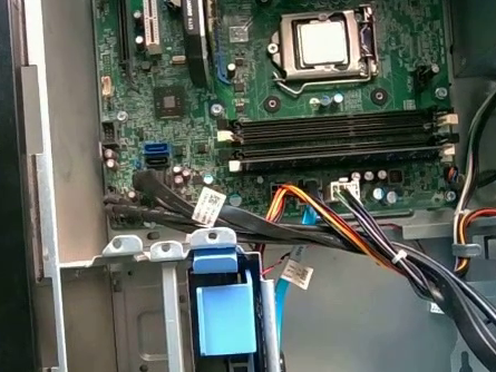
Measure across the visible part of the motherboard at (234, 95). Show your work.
True size ≈ 24.1 cm
Edges: (101, 95), (449, 95)
Apparent size = 449 − 101 = 348 px
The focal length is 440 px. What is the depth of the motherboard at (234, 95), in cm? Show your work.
Depth = focal length × true size ÷ apparent size = 440 × 24.1 ÷ 348 = 30.5 cm
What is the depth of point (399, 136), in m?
0.298
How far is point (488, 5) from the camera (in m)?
0.270
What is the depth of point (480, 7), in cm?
27.9
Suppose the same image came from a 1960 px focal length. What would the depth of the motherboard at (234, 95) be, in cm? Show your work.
Depth = focal length × true size ÷ apparent size = 1960 × 24.1 ÷ 348 = 135.7 cm
